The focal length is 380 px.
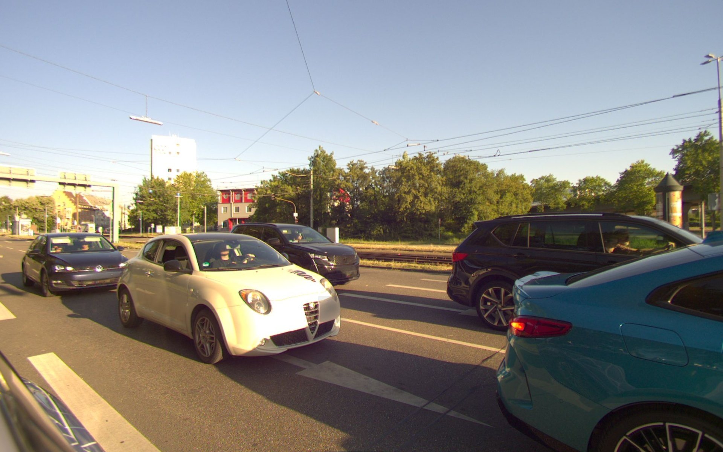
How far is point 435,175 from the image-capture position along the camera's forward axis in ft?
159

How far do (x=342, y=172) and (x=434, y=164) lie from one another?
47.8ft

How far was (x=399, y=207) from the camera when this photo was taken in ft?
162

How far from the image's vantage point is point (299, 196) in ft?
215

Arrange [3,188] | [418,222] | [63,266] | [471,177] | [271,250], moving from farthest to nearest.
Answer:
1. [418,222]
2. [471,177]
3. [3,188]
4. [63,266]
5. [271,250]

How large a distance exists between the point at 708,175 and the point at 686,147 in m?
6.62

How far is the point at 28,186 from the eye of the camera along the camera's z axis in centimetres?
3330

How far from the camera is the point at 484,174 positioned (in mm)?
49781

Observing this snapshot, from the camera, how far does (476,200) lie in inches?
1843

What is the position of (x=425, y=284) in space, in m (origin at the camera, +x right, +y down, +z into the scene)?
(1.90, 1.57, 10.22)

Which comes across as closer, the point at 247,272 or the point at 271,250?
the point at 247,272

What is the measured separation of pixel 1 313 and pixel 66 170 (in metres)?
33.2

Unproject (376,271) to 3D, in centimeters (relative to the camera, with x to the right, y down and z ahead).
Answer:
(75, 165, 1358)

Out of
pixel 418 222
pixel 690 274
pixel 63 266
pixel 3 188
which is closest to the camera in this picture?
pixel 690 274

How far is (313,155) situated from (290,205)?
372 inches

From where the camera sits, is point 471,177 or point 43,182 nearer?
point 43,182

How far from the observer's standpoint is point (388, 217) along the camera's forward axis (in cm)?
5304

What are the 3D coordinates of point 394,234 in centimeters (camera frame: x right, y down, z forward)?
(510, 129, 4907)

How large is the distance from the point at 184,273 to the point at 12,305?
19.3 feet

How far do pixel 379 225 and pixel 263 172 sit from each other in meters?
26.8

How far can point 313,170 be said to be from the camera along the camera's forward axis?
199 ft

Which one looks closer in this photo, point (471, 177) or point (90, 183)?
point (90, 183)

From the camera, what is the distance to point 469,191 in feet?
160
